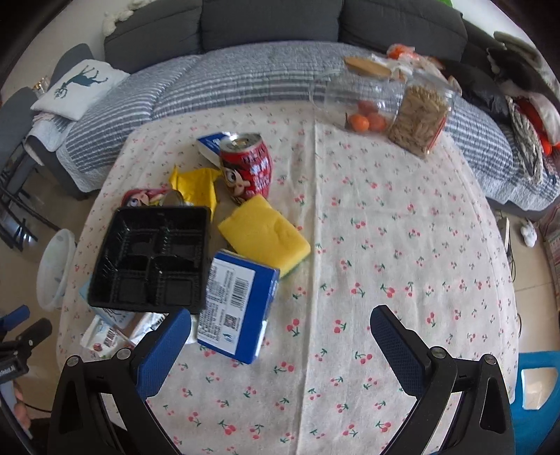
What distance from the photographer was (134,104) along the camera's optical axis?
0.40 m

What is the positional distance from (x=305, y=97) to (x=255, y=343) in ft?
1.50

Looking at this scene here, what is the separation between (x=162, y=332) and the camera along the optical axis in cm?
7.9

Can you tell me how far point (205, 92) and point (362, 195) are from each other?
0.43 metres

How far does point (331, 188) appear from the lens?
27.4cm

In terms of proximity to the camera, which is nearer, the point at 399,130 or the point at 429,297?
the point at 429,297

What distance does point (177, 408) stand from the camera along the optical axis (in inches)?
6.35

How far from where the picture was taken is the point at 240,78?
0.38m

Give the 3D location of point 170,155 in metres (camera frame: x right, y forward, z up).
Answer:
(-0.200, 0.329, 0.164)

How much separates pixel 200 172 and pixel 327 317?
240mm

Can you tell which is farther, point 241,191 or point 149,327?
point 241,191

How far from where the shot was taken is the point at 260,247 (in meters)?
0.21

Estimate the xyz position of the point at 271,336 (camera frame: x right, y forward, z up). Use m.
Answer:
(-0.010, 0.200, -0.089)

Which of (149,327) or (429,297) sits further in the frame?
(429,297)

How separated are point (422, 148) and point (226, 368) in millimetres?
438

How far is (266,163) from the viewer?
232mm

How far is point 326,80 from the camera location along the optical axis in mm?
359
